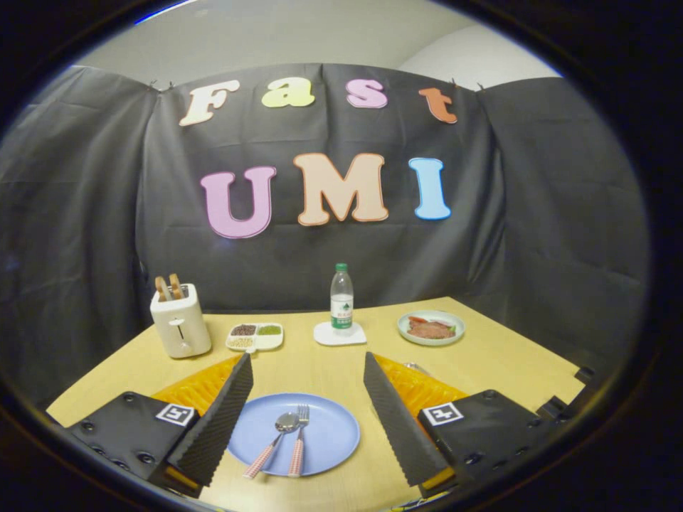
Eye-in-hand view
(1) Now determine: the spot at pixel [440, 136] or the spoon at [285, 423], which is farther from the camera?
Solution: the spot at pixel [440, 136]
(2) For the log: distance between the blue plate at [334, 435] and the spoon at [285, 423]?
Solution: around 8.2 cm
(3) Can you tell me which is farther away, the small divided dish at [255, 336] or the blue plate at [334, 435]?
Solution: the small divided dish
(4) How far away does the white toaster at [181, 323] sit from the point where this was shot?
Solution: around 43.0 cm
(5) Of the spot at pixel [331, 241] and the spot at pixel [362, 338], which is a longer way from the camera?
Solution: the spot at pixel [331, 241]
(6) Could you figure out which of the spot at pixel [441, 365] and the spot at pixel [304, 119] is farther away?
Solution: the spot at pixel [304, 119]
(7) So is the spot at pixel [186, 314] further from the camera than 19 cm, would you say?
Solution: yes
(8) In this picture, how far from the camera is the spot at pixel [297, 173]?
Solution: around 80.1 cm
